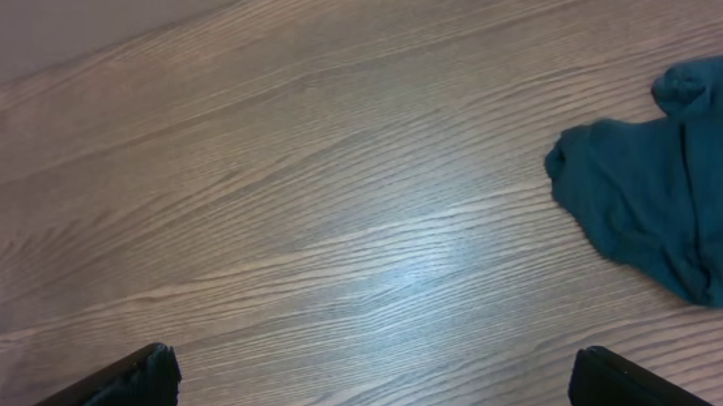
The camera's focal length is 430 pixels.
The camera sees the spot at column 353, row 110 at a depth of 21.0 inches.
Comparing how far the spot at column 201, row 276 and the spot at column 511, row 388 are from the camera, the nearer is the spot at column 511, row 388.
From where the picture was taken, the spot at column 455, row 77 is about 20.4 inches away.
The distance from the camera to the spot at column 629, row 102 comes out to 18.4 inches.
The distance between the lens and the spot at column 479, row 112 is 19.6 inches.
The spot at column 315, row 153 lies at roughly 20.7 inches from the camera.
